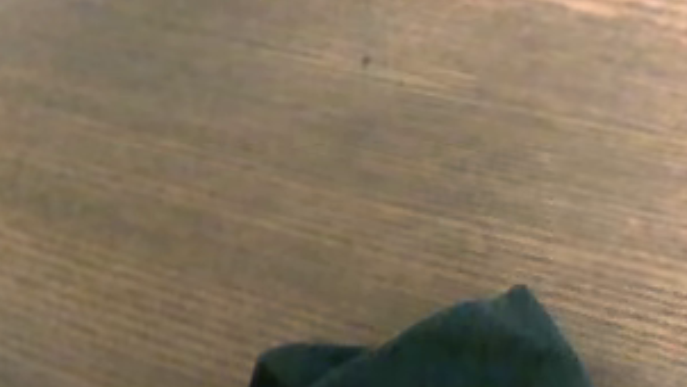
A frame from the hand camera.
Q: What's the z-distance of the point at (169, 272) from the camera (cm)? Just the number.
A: 15.7
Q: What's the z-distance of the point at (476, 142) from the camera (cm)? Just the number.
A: 16.2
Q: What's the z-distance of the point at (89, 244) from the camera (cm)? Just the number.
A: 16.1
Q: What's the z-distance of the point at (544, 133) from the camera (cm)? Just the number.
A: 16.2
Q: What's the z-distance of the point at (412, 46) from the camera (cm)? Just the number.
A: 17.3
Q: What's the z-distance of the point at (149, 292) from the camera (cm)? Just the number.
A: 15.6
